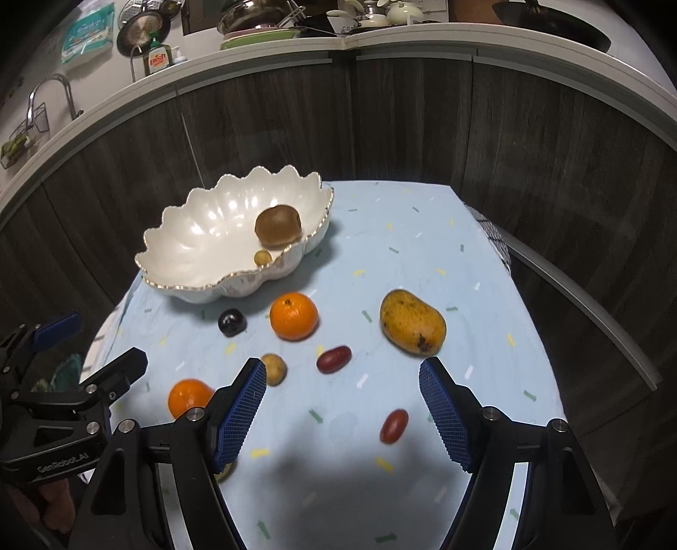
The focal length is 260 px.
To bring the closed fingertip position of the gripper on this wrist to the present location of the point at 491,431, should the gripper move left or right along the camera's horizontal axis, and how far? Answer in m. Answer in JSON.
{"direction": "right", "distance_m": 0.044}

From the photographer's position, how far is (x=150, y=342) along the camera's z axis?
0.834ft

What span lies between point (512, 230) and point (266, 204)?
1.464 ft

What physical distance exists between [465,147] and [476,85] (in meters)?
0.13

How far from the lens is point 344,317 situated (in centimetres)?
26.6

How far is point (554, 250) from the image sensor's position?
13.27 inches

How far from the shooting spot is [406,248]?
0.33 metres

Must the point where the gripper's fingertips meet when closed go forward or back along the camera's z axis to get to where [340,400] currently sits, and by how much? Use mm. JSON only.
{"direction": "forward", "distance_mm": 76}

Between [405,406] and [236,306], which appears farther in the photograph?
[236,306]

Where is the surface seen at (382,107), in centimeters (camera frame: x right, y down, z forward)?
(9.7, -44.9, 51.6)

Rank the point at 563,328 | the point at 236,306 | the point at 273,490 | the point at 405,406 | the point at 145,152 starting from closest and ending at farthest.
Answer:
1. the point at 273,490
2. the point at 405,406
3. the point at 236,306
4. the point at 563,328
5. the point at 145,152

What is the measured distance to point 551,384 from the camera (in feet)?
0.58

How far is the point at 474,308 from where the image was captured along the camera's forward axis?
0.25 m

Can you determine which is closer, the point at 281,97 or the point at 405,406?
the point at 405,406

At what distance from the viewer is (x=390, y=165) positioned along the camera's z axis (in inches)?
23.99

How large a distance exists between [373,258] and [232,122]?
0.48 m

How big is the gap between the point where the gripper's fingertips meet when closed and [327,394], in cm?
9.7

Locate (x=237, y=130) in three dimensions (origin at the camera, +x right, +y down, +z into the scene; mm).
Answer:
(-248, -382, 496)

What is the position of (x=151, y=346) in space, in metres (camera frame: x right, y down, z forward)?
(-0.231, 0.066, 0.250)

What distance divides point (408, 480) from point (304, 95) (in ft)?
2.46

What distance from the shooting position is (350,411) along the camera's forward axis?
19.8cm

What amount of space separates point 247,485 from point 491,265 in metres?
0.35

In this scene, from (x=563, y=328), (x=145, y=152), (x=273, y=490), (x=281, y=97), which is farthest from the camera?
(x=281, y=97)

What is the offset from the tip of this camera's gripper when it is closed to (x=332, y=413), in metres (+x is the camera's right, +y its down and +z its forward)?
(-0.009, 0.064, 0.068)

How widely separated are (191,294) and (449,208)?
1.273 ft

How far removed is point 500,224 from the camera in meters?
0.42

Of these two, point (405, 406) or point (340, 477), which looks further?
point (405, 406)
